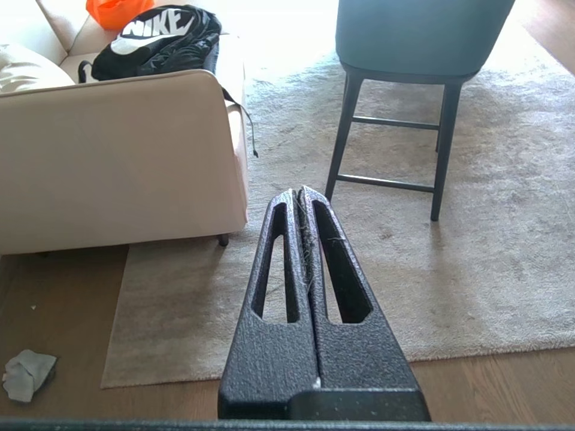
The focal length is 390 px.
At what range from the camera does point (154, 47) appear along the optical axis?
115.5 cm

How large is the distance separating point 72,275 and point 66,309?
126mm

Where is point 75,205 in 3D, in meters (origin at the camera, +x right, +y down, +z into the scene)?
(-0.567, -0.028, 0.998)

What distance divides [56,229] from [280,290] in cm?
66.9

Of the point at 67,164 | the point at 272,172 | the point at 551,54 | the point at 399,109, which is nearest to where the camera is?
the point at 67,164

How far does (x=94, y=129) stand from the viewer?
2.722ft

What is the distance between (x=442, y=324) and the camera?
1093mm

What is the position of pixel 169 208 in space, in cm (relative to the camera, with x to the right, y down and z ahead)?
(-32.8, -1.8, 104.7)

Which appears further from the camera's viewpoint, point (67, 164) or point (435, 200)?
point (435, 200)

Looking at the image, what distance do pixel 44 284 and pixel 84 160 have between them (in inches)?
23.20

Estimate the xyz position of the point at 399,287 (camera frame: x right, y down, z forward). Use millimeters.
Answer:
(333, 215, 1171)

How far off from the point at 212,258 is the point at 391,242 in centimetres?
58.9

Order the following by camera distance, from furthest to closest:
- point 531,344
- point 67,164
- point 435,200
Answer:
point 435,200 → point 531,344 → point 67,164

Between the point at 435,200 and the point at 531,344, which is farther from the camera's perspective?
the point at 435,200

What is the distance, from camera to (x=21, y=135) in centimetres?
81.9

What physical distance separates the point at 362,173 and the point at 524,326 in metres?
0.71

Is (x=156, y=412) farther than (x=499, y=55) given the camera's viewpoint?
No

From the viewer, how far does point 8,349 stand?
1093 mm

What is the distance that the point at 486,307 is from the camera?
3.679ft

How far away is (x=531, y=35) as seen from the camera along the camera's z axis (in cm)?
207.8

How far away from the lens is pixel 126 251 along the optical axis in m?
1.30

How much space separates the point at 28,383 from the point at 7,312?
0.30 meters

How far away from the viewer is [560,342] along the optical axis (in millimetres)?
1059
